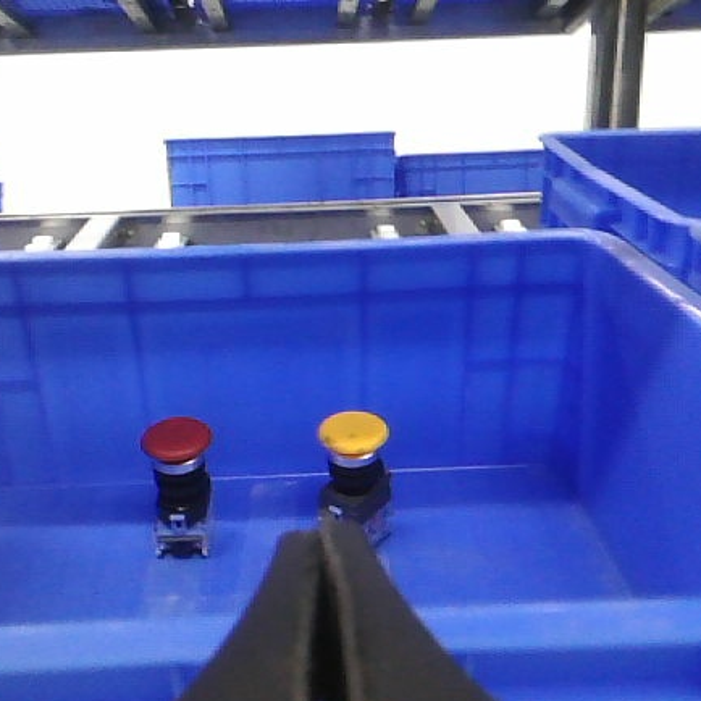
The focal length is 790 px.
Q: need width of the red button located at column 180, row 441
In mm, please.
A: 39 mm
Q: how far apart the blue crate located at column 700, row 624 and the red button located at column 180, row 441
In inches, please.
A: 11.7 in
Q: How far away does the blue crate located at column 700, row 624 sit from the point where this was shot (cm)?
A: 18.5 cm
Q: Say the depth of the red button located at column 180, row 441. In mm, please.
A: 435 mm
